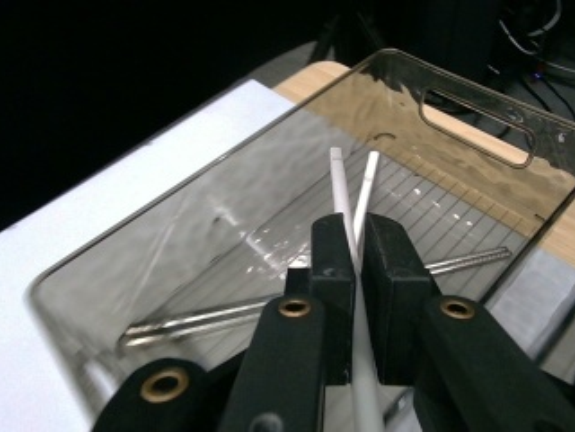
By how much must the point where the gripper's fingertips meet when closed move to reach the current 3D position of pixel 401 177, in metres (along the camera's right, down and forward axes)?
(0.070, -0.036, 0.180)

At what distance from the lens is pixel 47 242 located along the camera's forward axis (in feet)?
1.013

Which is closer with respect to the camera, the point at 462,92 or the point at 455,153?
the point at 462,92

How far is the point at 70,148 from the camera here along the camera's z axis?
66.7cm

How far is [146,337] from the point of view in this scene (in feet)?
0.791

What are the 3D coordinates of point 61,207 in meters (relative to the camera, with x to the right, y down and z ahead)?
(-0.182, -0.007, 0.329)

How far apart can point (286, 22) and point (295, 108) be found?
96.8cm

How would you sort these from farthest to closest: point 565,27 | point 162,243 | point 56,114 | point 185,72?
point 565,27 > point 185,72 > point 56,114 > point 162,243

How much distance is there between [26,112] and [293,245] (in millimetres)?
534

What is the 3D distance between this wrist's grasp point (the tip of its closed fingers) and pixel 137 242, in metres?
0.146

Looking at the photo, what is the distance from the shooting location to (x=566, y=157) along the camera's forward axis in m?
0.211

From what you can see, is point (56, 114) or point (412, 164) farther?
point (56, 114)

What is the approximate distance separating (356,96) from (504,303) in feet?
0.554

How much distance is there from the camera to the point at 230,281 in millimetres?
261

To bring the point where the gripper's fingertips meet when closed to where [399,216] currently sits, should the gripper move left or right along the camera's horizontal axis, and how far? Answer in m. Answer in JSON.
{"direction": "right", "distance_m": 0.062}

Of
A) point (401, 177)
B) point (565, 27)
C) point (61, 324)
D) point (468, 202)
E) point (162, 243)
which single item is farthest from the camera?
point (565, 27)

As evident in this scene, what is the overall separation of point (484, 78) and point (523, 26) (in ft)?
0.747

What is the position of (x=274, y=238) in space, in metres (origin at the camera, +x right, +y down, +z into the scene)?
(-0.009, 0.016, 0.277)

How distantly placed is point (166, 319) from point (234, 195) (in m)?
0.087

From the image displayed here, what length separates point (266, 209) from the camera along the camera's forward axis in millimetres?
281

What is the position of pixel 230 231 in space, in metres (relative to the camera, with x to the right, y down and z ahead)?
(-0.038, 0.010, 0.268)

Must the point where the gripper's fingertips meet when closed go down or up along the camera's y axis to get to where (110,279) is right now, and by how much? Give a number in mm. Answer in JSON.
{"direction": "down", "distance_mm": 29}

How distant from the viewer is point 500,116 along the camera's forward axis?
228 millimetres

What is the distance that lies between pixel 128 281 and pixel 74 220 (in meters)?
0.121

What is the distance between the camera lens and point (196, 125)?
0.368 m

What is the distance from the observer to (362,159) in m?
0.309

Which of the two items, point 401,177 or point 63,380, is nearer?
point 63,380
